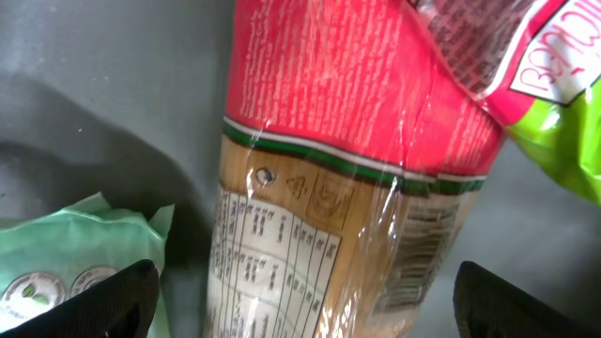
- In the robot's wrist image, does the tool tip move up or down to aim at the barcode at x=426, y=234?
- Should be up.
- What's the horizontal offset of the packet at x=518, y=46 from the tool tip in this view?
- Estimate: 4.1 cm right.
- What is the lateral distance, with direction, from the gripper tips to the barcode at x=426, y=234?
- Looks like 3.4 cm right.
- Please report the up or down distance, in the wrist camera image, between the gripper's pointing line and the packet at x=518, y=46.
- That's 6.8 cm up, gripper frame.
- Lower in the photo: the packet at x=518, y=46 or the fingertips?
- In the photo, the fingertips appear lower than the packet at x=518, y=46.
